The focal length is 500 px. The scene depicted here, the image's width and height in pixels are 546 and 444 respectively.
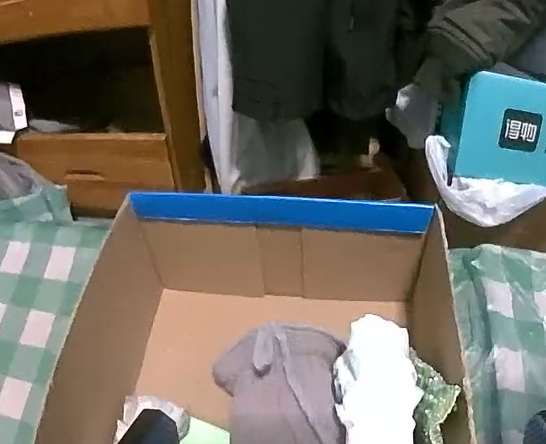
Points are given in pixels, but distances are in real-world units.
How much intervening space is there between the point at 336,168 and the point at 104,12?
0.51m

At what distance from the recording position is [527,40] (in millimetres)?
535

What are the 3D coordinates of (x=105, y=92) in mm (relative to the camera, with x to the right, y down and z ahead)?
(-351, -272, 965)

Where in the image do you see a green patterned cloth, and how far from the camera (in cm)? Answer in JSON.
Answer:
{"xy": [432, 429], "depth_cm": 22.7}

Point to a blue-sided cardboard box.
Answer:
(452,292)

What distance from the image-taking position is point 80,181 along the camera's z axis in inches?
36.81

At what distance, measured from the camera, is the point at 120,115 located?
3.021 feet

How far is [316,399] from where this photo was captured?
0.932ft

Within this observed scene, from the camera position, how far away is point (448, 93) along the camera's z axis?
0.56m

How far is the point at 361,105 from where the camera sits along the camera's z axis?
0.64 metres

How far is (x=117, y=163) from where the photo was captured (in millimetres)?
891

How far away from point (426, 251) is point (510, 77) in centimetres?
31.1

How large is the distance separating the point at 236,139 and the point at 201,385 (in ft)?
1.64

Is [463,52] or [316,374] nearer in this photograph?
[316,374]

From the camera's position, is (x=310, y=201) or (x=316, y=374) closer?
(x=316, y=374)

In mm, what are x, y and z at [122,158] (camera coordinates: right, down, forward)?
(-281, -121, 883)

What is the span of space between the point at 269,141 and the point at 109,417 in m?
0.61

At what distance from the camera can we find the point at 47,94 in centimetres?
96.7

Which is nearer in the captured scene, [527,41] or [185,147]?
[527,41]
